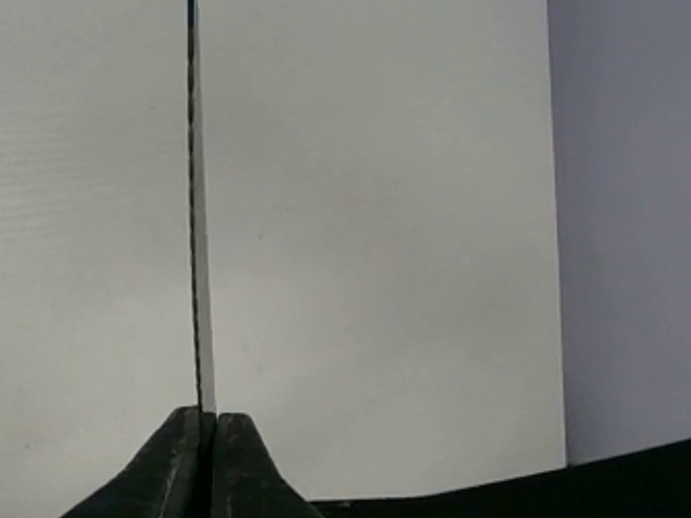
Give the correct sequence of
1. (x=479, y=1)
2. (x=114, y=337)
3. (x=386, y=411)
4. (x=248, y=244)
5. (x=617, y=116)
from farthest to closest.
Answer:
(x=617, y=116)
(x=479, y=1)
(x=386, y=411)
(x=248, y=244)
(x=114, y=337)

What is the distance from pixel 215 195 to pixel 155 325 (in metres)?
0.071

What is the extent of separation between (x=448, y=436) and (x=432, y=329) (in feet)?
0.266

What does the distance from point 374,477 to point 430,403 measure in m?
0.077

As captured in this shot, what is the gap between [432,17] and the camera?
54.8 centimetres

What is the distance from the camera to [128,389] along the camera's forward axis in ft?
1.104

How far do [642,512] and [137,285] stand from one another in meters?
0.240

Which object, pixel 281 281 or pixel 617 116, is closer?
pixel 281 281

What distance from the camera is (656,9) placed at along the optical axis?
0.707m

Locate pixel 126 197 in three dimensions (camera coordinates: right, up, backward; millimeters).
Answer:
(-93, 26, -337)

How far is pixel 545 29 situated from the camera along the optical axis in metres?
0.700

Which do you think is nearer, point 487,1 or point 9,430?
point 9,430

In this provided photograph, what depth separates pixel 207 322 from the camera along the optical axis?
1.200 feet

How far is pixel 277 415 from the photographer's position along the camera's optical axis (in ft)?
1.369

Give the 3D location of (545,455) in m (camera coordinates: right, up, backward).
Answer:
(0.173, -0.172, -0.715)

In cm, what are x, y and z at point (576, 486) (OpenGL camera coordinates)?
(4.4, -4.4, -15.9)

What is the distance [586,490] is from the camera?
0.518 feet

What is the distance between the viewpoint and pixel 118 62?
33.5cm

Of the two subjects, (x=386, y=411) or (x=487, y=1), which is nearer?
(x=386, y=411)

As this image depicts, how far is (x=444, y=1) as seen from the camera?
561mm

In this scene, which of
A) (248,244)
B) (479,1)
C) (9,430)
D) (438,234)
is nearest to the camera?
(9,430)

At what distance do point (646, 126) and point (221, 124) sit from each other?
46.1cm

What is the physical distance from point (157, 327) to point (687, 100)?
0.527 metres
